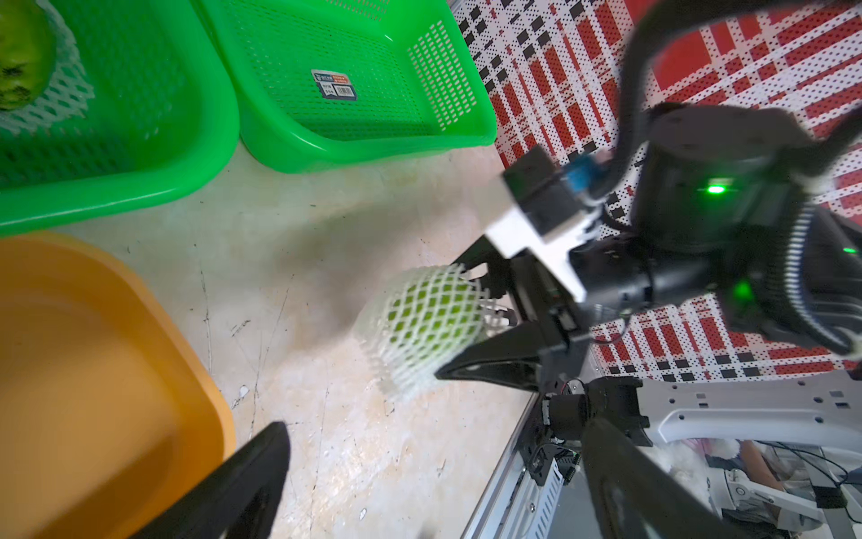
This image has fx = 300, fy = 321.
[request] does the gripper's pointing line pass within 50 millimeters of the netted apple at pixel (429, 313)
Reply YES or NO.
[reply] YES
[request] What distance along the pointing axis separates the jaws from the netted apple at pixel (429, 313), in millimeters?
[reply] 109 millimeters
